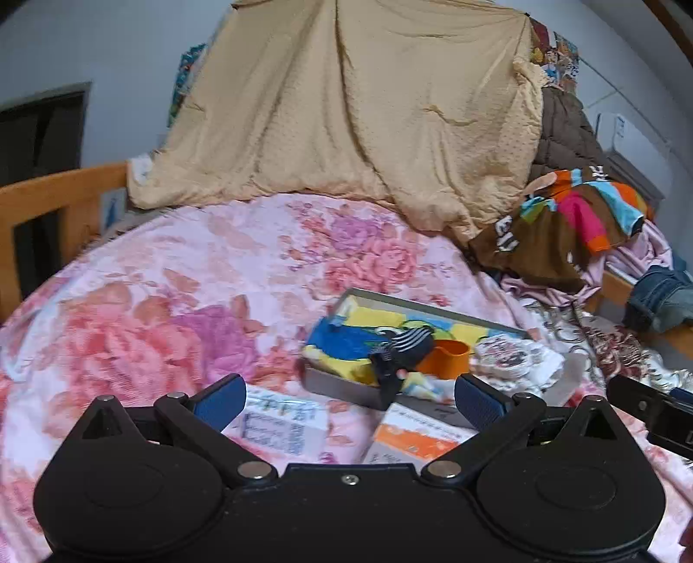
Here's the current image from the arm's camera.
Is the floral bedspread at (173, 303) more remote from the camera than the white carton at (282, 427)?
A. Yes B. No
A.
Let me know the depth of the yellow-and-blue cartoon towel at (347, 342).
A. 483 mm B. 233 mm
A.
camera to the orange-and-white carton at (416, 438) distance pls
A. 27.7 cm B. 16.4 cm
A.
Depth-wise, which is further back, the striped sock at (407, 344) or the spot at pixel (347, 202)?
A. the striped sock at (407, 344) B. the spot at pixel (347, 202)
B.
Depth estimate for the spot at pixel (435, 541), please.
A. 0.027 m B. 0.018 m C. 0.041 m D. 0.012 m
C.
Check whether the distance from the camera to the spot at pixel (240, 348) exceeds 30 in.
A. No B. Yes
A.
